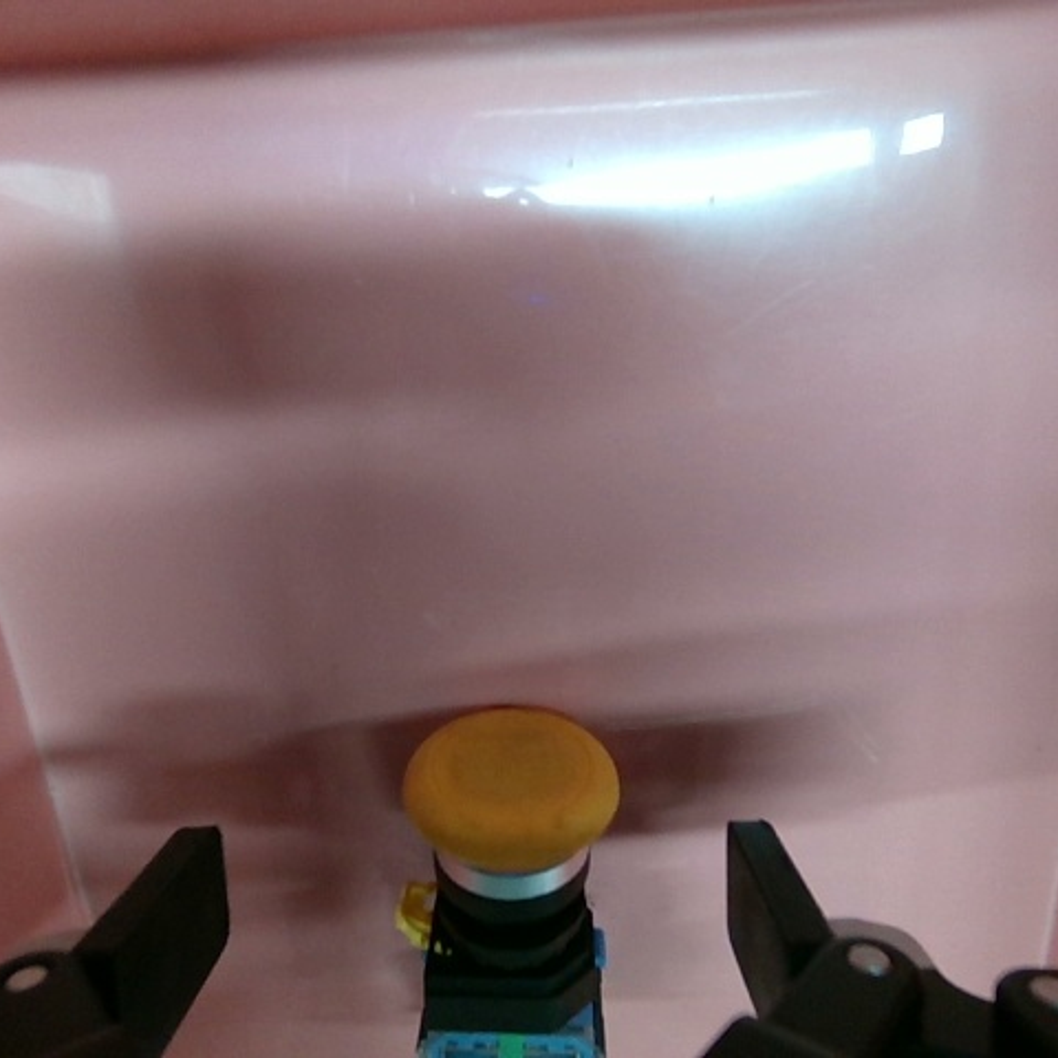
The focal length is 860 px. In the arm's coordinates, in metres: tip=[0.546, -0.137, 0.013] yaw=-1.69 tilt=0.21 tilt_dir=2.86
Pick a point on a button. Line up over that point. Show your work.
Button: pixel (510, 873)
Going straight down, the gripper lands at: (478, 842)
Gap right in the image ≈ 0.007 m
Gap up in the image ≈ 0.003 m
Image right, in the arm's axes = (cos(yaw), sin(yaw)) = (cos(-1.69), sin(-1.69)) = (-0.119, -0.993)
Image up, in the arm's axes = (-sin(yaw), cos(yaw)) = (0.993, -0.119)
Move = gap right · image right + gap up · image up = 0.007 · (-0.119, -0.993) + 0.003 · (0.993, -0.119) = (0.002, -0.007) m
New position = tip + move = (0.546, -0.137) + (0.002, -0.007) = (0.548, -0.144) m
Length of the move = √(0.002² + (-0.007)²) = 0.007 m
Lined up before the move (within 0.02 m)? 0.007 < 0.02, so yes
